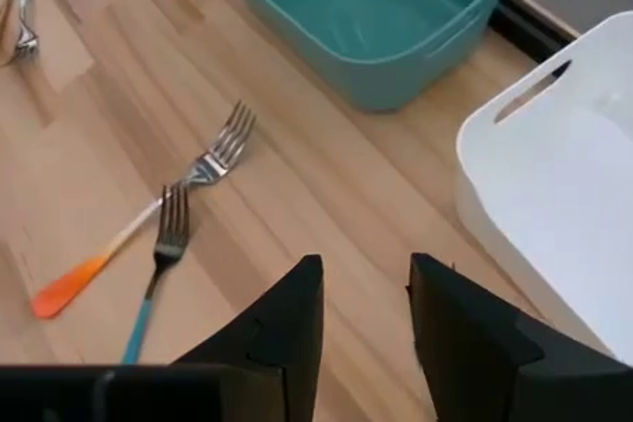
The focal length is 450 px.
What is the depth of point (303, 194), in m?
0.31
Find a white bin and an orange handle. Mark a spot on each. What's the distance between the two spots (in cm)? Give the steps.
White bin: pixel (618, 185), depth ≈ 28.0 cm
Orange handle: pixel (55, 297), depth ≈ 30.9 cm
Gap across the image ≈ 37.7 cm
Depth gap = 30.9 - 28.0 = 2.9 cm
Total distance = sqrt(gap across the image^2 + depth gap^2) = sqrt(37.7^2 + 2.9^2) = 37.8 cm
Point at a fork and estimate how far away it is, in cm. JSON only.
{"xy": [212, 165], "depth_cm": 32.9}
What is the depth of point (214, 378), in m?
0.03
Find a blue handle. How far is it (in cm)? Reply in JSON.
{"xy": [134, 343], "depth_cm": 29.0}
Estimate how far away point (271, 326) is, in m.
0.07
